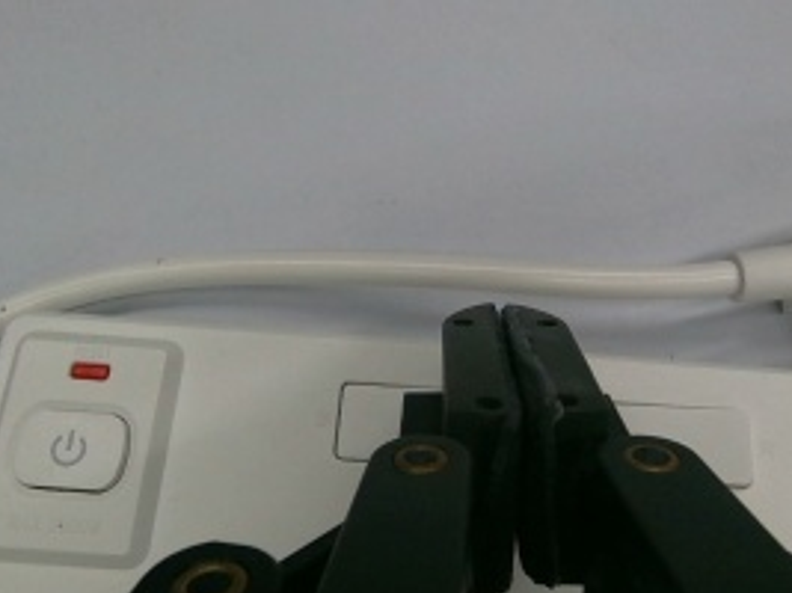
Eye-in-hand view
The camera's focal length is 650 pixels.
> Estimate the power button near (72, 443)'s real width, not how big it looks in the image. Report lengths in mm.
18 mm, roughly.
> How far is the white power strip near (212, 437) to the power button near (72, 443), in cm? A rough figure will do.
Looks like 2 cm.
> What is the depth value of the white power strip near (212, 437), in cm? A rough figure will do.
11 cm.
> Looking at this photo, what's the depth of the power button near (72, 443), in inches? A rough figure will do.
That's 4 in.
